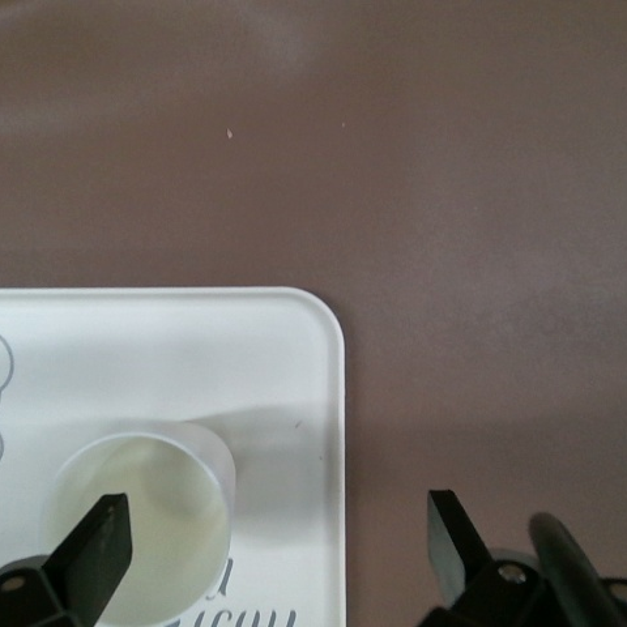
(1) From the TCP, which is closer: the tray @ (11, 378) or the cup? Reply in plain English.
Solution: Comparing the tray with the cup, the fingertips are nearer to the cup.
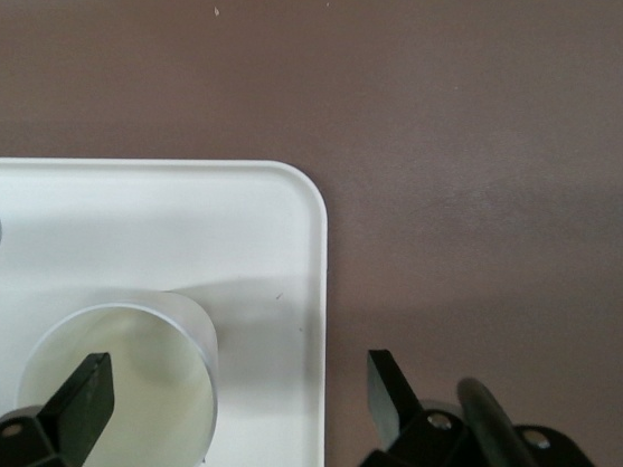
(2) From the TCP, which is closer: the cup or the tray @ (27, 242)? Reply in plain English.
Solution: Comparing the cup with the tray, the fingertips are nearer to the cup.
